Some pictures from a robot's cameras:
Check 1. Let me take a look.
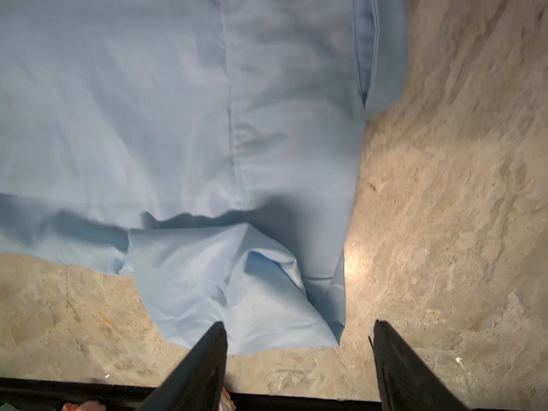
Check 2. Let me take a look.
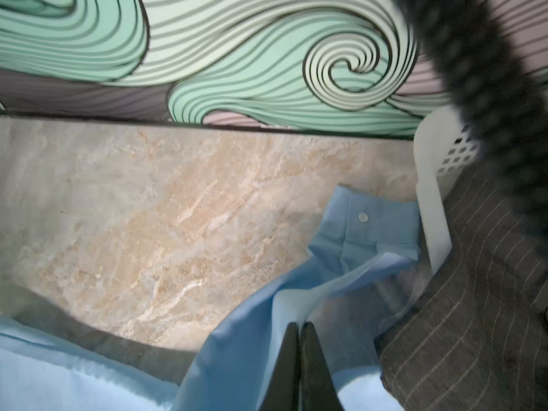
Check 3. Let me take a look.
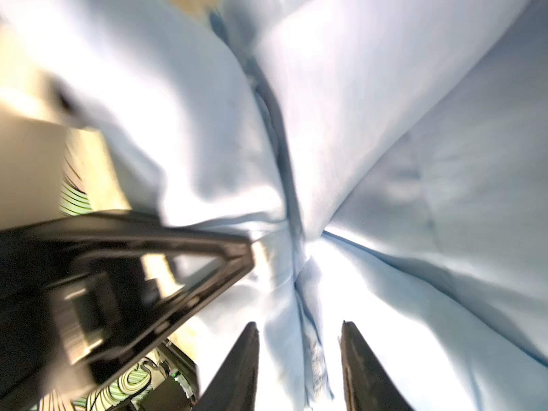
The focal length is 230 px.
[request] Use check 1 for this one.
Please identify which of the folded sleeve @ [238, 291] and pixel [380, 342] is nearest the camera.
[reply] pixel [380, 342]
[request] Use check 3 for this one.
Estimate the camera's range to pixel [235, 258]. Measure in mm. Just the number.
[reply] 110
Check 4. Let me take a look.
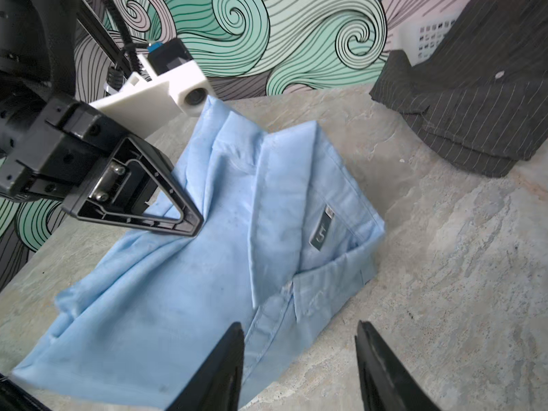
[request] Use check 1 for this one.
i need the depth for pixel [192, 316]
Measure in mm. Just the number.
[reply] 237
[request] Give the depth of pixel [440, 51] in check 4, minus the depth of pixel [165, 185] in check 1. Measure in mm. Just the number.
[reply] 179
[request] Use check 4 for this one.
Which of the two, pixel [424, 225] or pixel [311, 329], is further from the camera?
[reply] pixel [424, 225]
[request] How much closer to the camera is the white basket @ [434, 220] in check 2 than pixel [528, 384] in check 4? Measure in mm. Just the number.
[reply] 30
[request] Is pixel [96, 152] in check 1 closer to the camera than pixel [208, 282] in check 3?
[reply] No
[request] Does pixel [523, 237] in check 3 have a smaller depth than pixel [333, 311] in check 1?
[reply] Yes
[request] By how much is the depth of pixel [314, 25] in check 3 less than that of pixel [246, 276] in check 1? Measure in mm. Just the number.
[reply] 108
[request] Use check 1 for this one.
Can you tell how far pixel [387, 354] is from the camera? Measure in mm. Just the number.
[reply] 77
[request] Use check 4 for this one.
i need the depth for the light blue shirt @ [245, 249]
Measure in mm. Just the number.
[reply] 175
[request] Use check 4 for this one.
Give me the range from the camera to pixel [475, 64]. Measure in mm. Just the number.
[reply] 368
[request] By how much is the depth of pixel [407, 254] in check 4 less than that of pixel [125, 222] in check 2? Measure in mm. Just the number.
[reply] 52
